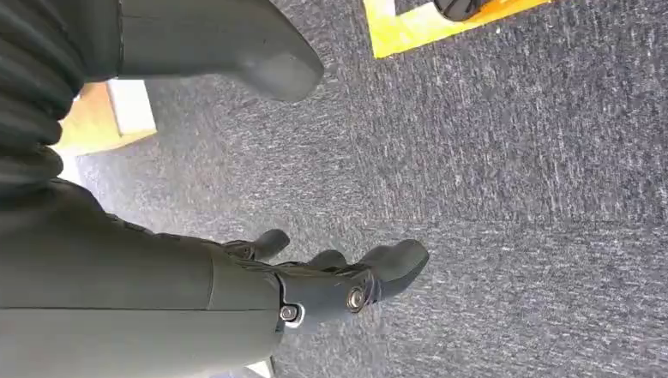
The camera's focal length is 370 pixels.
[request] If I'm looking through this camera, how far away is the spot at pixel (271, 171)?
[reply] 100.3 cm.
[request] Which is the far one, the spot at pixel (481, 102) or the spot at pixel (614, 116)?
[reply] The spot at pixel (481, 102).
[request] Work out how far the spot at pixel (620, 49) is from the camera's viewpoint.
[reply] 46.6 cm.
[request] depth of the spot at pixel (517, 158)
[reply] 58.0 cm.
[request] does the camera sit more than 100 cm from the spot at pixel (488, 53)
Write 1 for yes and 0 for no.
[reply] 0
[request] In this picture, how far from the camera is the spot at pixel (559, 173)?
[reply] 54.7 cm.
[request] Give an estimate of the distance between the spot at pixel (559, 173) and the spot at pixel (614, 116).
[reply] 10.1 cm.
